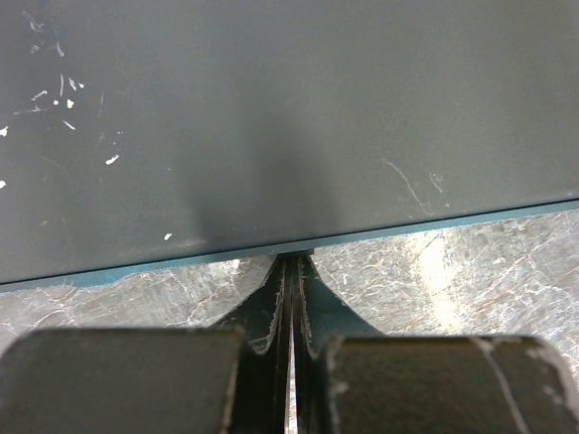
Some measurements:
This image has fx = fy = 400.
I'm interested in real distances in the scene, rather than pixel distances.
| measured distance pixel <357, 123> to pixel <149, 195> | 2.3 in |
| measured distance pixel <383, 174> to pixel <215, 75> | 1.9 in |
| measured distance pixel <440, 330> to pixel <399, 52> | 4.4 in |
| estimated depth of pixel <149, 195> | 4.1 in |
